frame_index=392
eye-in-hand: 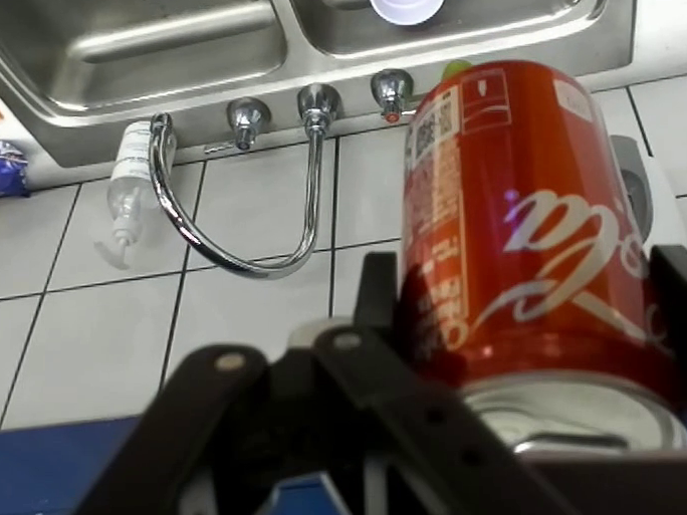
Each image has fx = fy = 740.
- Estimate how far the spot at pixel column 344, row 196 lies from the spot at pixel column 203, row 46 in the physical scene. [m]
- 0.298m
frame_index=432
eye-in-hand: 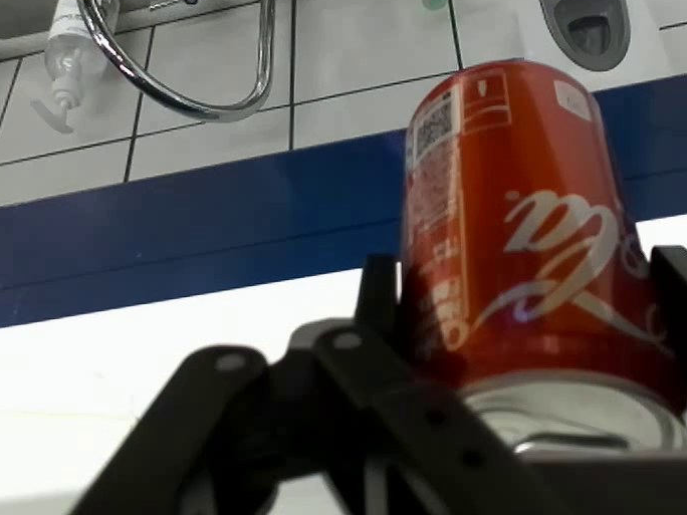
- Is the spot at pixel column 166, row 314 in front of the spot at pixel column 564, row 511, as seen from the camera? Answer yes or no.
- no
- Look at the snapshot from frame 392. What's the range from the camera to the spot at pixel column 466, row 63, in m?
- 0.925m
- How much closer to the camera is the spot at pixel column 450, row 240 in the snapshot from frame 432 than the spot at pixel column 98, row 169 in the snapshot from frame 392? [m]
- 0.977m
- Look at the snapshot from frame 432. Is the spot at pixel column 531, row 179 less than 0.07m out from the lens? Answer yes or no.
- no
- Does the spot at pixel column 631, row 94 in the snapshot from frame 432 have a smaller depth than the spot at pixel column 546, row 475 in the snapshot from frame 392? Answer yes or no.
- no
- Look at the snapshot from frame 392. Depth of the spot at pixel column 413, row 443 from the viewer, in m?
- 0.092m
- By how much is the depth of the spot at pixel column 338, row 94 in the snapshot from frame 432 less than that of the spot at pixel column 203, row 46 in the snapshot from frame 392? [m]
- 0.177m
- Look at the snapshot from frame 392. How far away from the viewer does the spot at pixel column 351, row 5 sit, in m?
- 0.979m
